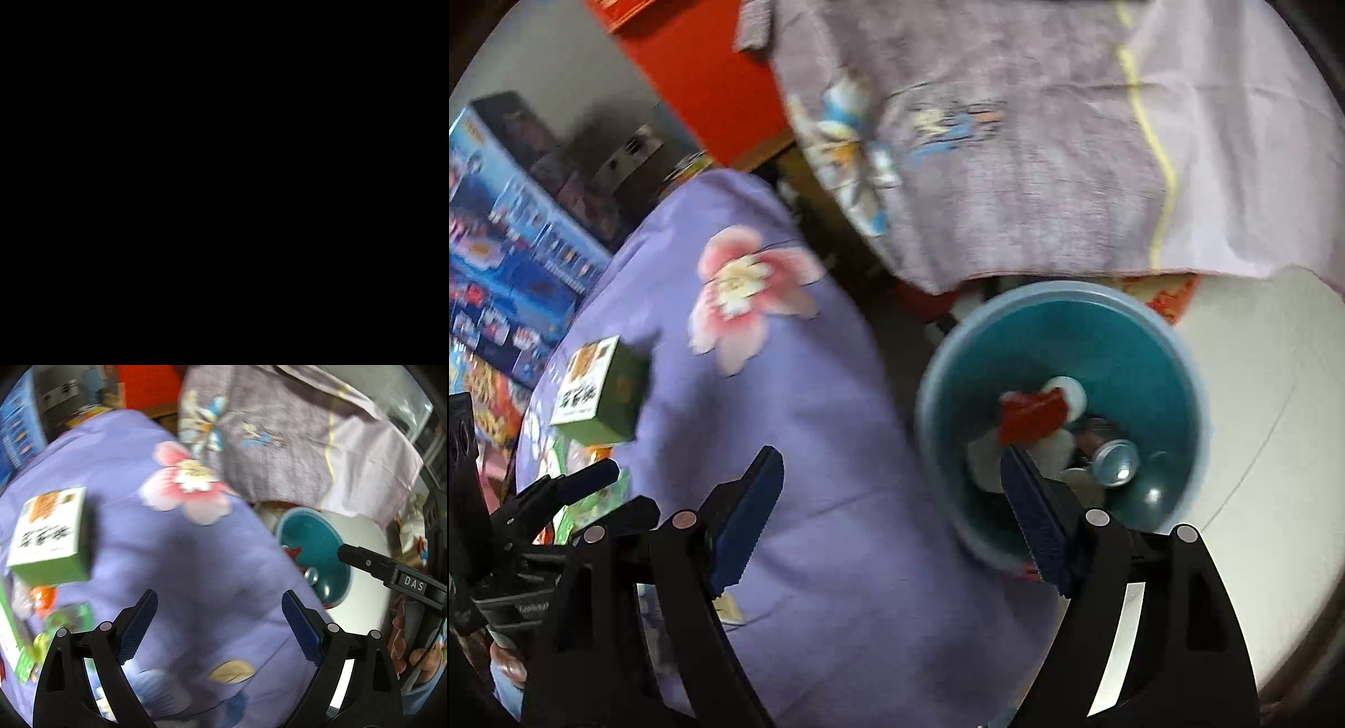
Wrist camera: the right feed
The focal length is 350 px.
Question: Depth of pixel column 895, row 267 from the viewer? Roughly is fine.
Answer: 54 cm

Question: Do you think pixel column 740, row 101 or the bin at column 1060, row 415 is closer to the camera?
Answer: the bin at column 1060, row 415

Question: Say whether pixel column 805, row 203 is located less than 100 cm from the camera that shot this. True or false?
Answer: true

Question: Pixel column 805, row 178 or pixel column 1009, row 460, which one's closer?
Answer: pixel column 1009, row 460

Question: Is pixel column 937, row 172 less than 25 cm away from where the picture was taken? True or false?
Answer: false

